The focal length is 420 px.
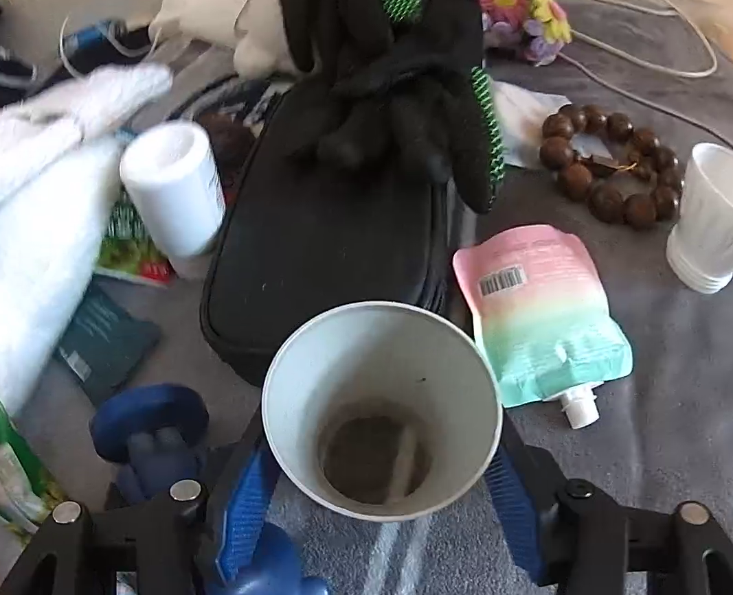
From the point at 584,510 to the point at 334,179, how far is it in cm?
17.7

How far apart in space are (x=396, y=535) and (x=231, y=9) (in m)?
0.482

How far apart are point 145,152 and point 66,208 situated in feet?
0.165

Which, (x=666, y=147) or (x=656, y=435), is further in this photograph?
(x=666, y=147)

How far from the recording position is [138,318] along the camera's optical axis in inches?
8.13

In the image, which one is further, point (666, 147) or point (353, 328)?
point (666, 147)

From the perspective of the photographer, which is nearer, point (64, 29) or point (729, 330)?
point (729, 330)

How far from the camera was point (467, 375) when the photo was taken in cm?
11.5

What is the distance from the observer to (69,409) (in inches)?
7.01

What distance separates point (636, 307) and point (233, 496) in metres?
0.195

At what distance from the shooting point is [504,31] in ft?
0.901

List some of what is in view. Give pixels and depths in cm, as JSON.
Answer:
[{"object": "grey paper cup", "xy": [382, 410], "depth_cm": 15.3}]

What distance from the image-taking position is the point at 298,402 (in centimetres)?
12.4

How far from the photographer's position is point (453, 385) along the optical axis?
0.403 feet

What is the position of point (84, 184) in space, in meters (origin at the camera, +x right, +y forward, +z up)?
(-0.141, 0.172, 0.056)

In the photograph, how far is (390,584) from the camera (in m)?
0.138

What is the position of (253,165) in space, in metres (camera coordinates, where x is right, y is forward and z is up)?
(-0.063, 0.222, 0.074)

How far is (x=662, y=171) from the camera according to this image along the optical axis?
0.208 m
